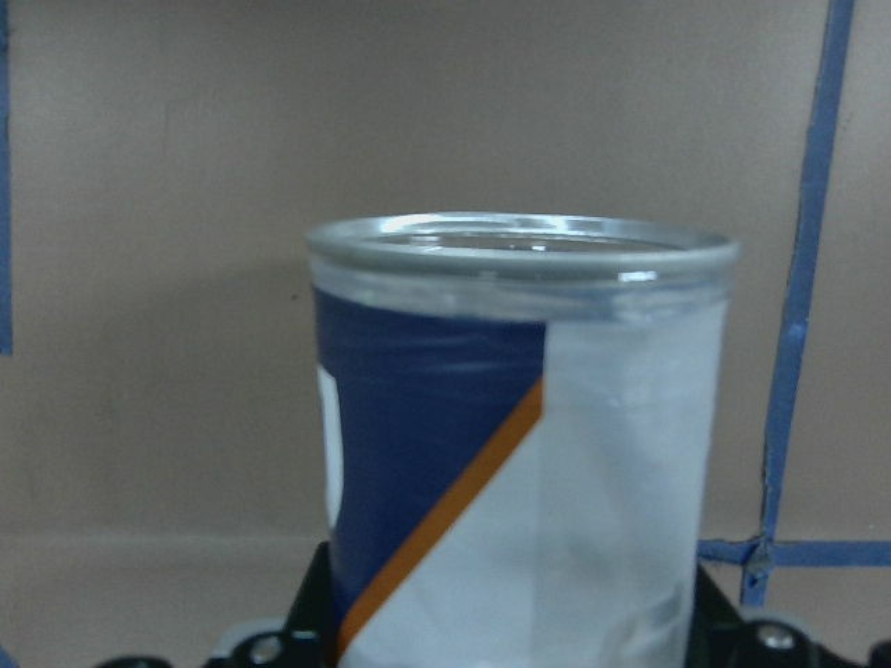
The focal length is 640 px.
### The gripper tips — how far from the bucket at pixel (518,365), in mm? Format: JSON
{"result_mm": 58}

